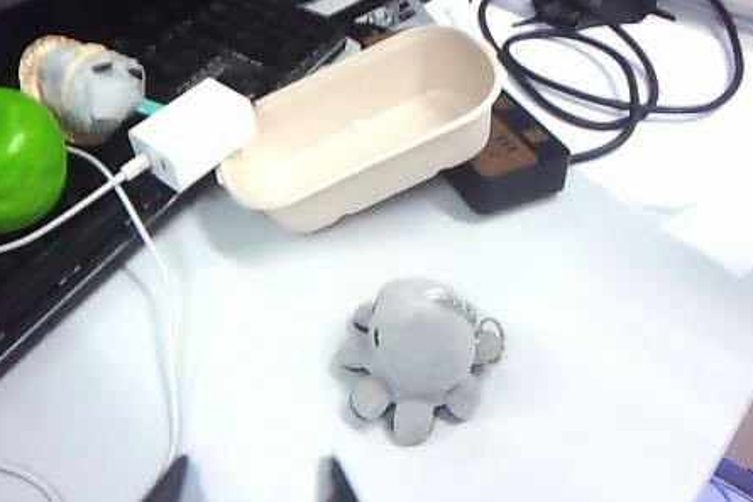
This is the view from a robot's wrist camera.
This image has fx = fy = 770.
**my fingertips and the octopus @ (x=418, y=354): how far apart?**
About 11.8 inches straight-line.

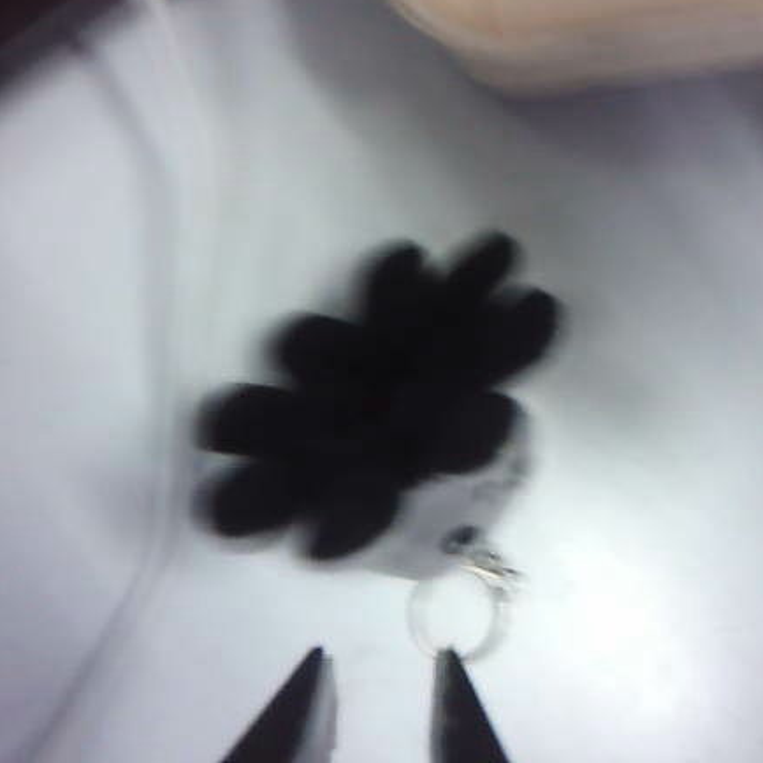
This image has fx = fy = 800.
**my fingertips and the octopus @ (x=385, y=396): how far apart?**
About 3.3 inches straight-line.

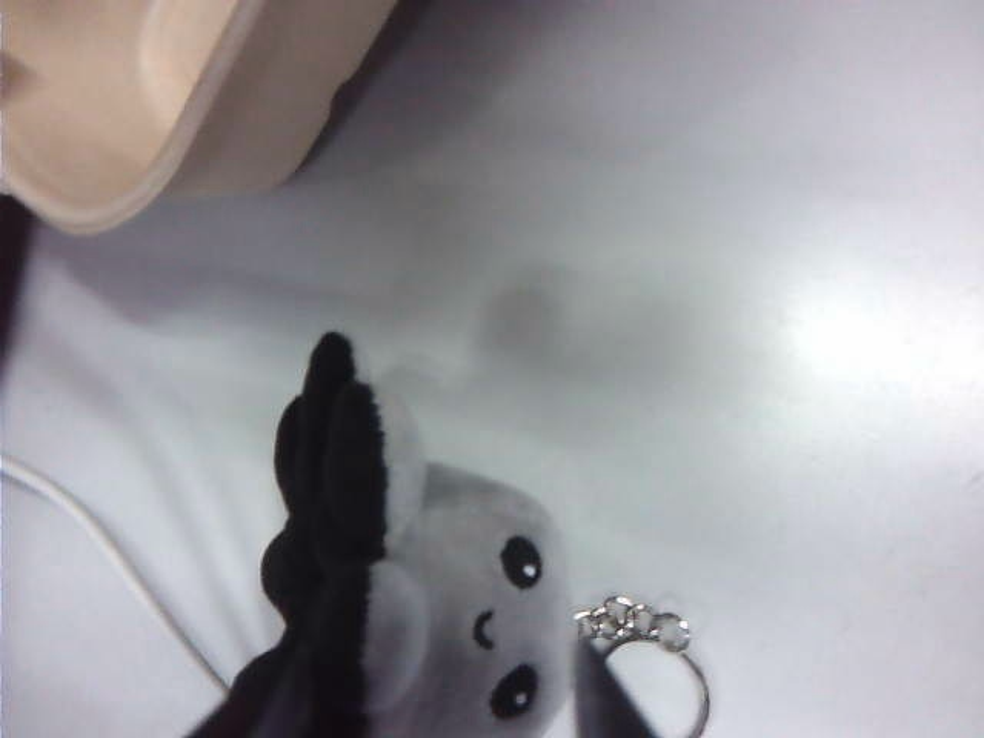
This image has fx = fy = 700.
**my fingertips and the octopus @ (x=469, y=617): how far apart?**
About 0.7 inches straight-line.

